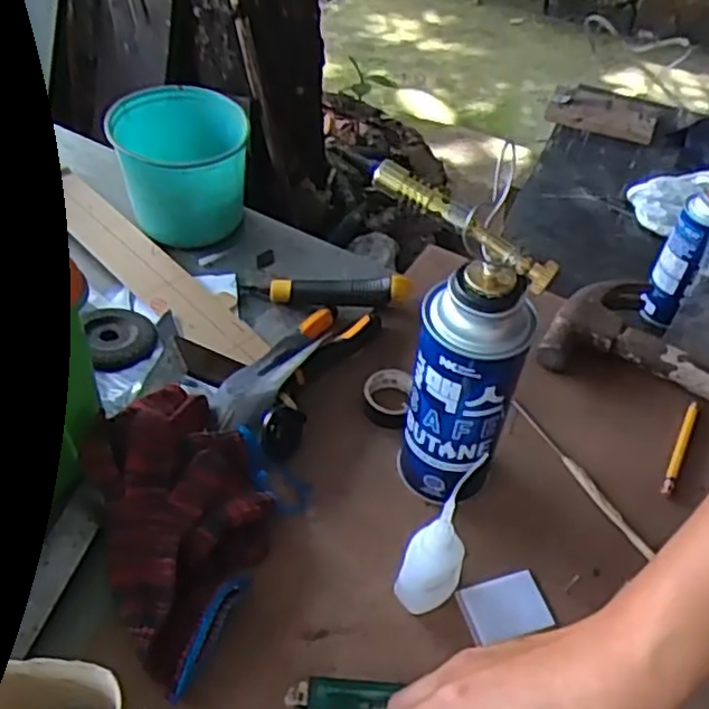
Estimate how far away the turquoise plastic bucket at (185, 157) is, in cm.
72.1
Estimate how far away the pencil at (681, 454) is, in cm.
56.3
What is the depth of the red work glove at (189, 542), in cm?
48.8
